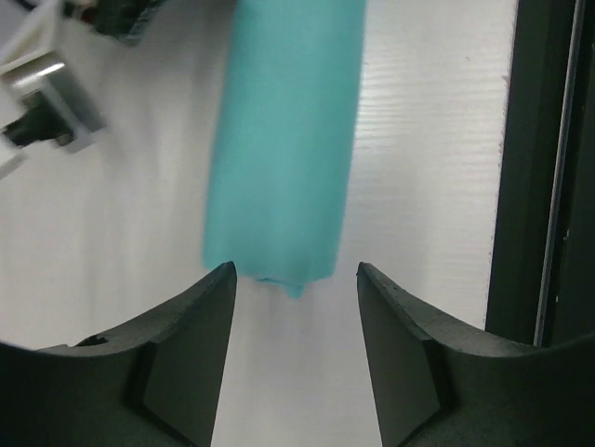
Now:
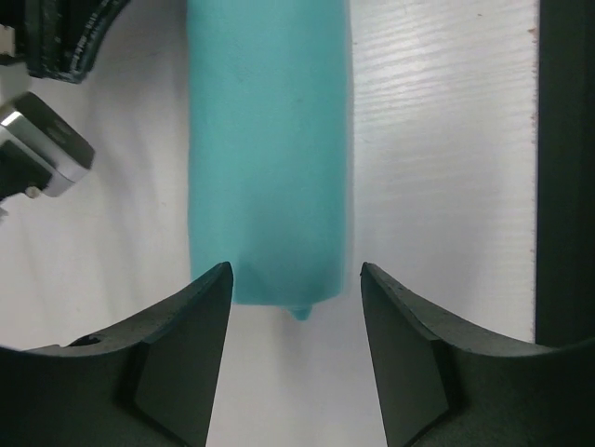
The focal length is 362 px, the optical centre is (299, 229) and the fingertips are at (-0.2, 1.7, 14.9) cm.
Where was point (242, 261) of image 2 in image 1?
[251, 238]
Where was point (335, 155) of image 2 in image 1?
[344, 155]
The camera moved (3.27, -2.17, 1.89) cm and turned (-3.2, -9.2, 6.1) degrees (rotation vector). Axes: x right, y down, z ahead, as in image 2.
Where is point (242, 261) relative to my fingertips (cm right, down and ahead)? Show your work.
In image 1: (251, 238)
Lens distortion: small
With the camera's turn undone = (251, 238) rotated by (3.2, 9.2, -6.1) degrees = (309, 220)
Disparity in x = 309 - 242 = 67 px
Pixels from centre = 309 - 299 = 10 px
Depth = (focal length * move right - pixels from centre * move ahead) / disparity = (362 * 3.27 - 10 * 1.89) / 67 = (1183.74 - 18.9) / 67 = 1164.84 / 67 = 17.4 cm
Right of the camera = (x - centre x) * depth / focal length = (242 - 299) * 17.4 / 362 = -2.7 cm
Down from the camera = (y - centre y) * depth / focal length = (261 - 229) * 17.4 / 362 = 1.5 cm
From the fingertips = (right, down, depth) - fingertips = (-2.7, 1.5, 17.4) - (-0.2, 1.7, 14.9) = (-2.5, -0.2, 2.5) cm
Would closing now pinch that exact spot? no
